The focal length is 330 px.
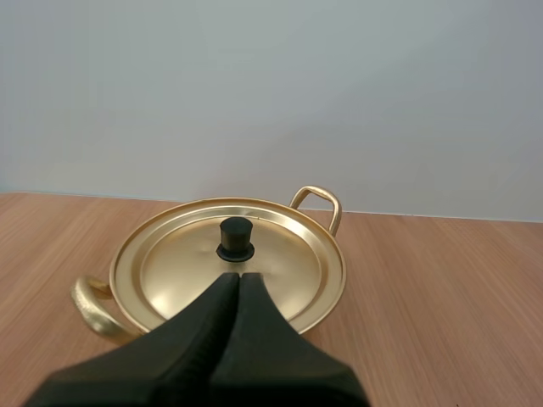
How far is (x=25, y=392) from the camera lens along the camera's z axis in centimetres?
21.4

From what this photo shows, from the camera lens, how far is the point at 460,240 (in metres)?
0.41

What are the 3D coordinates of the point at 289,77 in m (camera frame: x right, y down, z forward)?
(0.013, -0.138, 0.362)

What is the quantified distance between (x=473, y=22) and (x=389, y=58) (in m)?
0.09

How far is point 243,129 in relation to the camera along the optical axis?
1.288 feet

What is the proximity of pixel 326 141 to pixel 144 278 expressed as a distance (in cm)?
26.6

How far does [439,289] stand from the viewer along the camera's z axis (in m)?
0.33

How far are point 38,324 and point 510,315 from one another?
41.1cm

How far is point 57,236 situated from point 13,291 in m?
0.08

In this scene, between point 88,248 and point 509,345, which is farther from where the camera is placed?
point 88,248

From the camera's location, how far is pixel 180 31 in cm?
33.6

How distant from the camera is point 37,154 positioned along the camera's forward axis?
0.41 m

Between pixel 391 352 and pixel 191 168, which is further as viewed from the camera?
pixel 191 168

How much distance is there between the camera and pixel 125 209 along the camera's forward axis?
412 mm

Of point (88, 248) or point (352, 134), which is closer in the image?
point (88, 248)

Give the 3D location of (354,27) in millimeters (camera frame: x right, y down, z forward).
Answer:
(79, -181, 337)

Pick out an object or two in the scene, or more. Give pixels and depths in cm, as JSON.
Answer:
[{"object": "black knob", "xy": [237, 238], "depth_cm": 22.5}]

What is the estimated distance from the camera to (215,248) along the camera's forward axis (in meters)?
0.25
